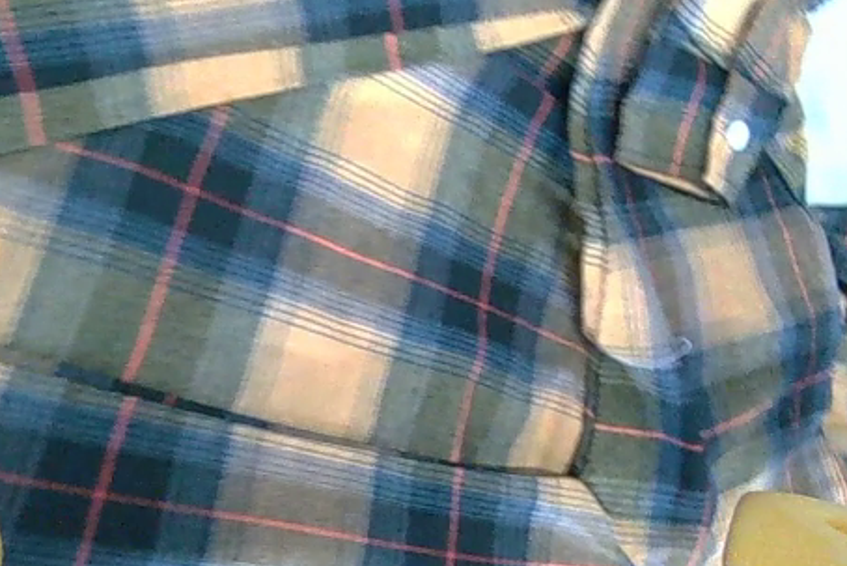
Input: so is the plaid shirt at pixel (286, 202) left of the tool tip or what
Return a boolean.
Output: true
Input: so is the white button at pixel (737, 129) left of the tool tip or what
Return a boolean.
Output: false
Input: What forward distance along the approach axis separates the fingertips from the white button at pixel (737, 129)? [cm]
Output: around 26.9 cm
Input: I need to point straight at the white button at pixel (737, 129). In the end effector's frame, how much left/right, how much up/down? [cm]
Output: right by 17.9 cm, then down by 2.6 cm
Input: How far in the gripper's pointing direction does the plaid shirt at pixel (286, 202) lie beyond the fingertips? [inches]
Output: around 7.0 in
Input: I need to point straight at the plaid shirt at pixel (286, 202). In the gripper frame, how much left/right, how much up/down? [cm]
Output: left by 2.7 cm, then down by 2.7 cm
